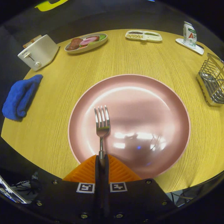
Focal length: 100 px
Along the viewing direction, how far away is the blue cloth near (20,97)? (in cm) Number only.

23.4

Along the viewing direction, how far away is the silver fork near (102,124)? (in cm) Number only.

17.2

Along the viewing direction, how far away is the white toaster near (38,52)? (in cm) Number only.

26.7

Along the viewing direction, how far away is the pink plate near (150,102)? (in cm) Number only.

17.6

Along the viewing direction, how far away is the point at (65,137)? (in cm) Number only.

19.0

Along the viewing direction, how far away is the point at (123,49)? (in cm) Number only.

28.3

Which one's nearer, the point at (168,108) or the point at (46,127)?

point at (168,108)

